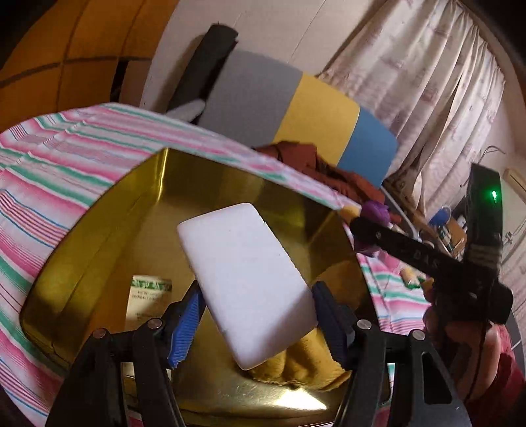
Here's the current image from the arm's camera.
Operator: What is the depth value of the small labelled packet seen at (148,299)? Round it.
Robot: about 11 centimeters
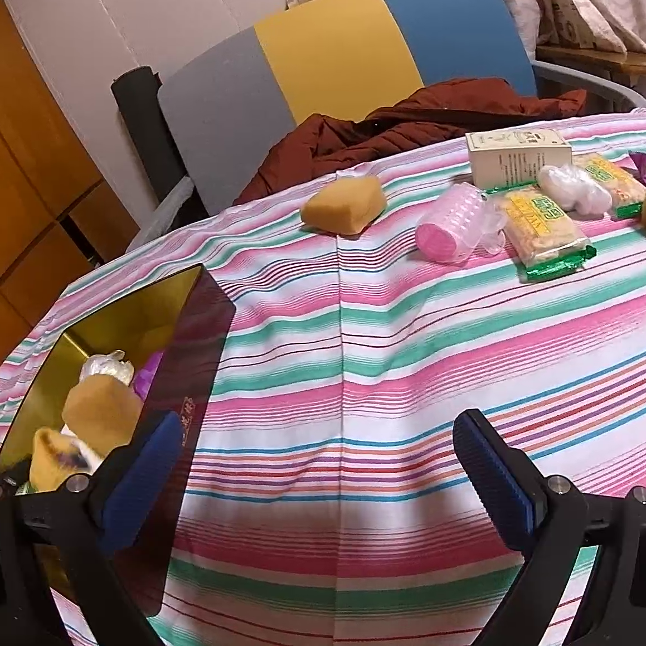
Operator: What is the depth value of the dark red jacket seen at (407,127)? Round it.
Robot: about 49 centimeters
